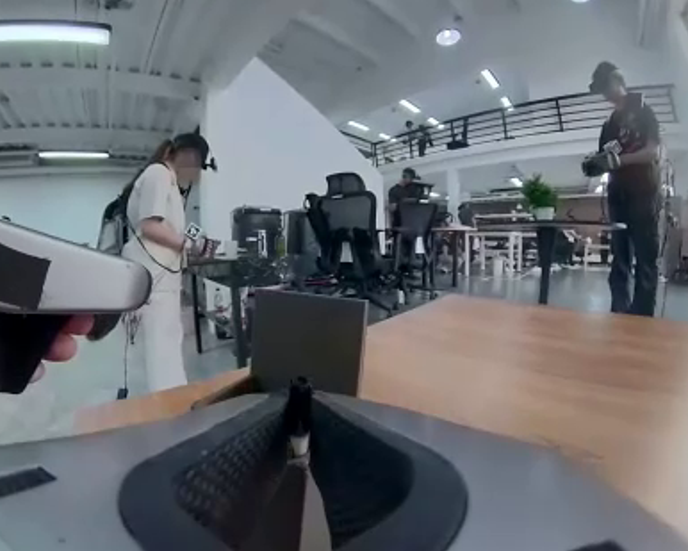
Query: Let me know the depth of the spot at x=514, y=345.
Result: 0.48m
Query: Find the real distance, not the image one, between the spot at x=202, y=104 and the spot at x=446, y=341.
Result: 3.31m
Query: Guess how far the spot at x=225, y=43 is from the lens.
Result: 1.78m
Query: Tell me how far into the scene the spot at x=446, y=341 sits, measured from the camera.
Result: 0.52m
